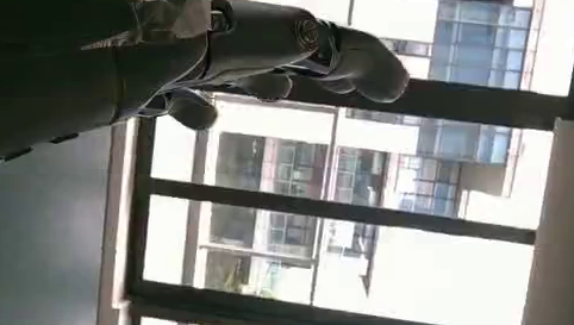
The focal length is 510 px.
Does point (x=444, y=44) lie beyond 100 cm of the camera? Yes.
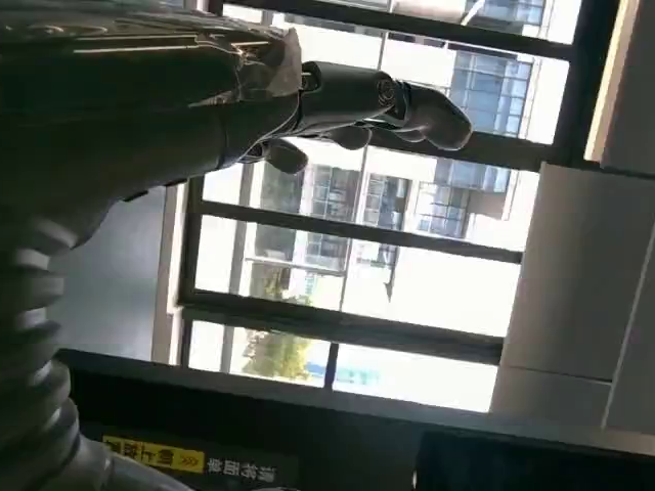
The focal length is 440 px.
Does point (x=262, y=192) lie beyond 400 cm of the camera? No.
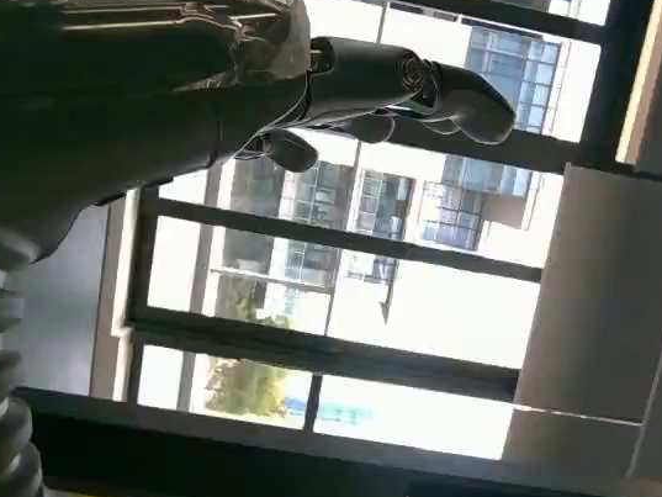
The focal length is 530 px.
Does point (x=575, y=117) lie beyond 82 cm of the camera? Yes.
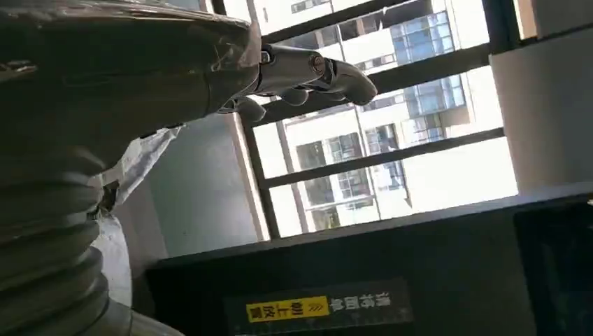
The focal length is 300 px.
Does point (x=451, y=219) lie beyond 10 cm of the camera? Yes.
